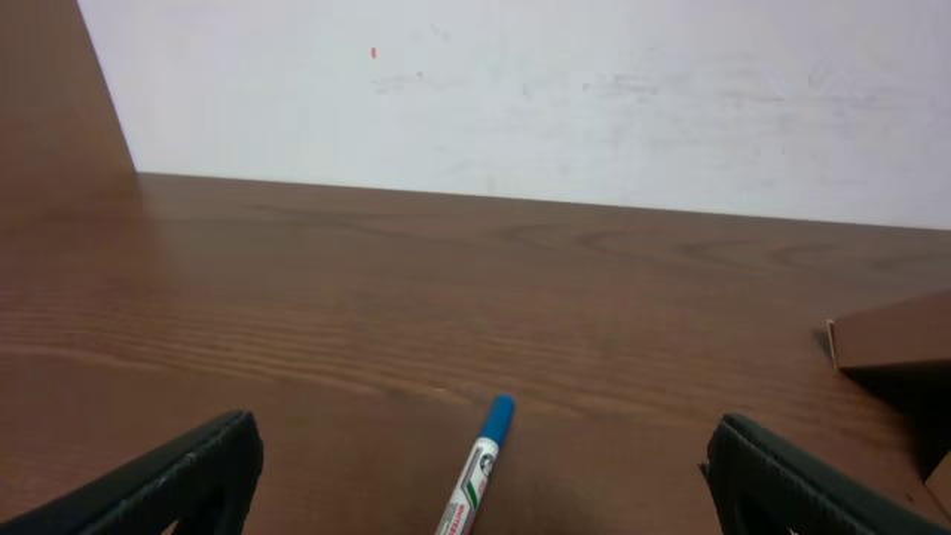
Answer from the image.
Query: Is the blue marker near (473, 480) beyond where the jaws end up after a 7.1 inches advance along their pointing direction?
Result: no
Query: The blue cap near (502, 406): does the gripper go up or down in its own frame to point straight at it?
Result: Shift down.
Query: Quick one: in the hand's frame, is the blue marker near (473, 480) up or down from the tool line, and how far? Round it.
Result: Shift 14 centimeters down.
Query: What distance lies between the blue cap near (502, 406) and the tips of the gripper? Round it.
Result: Something like 22 centimeters.
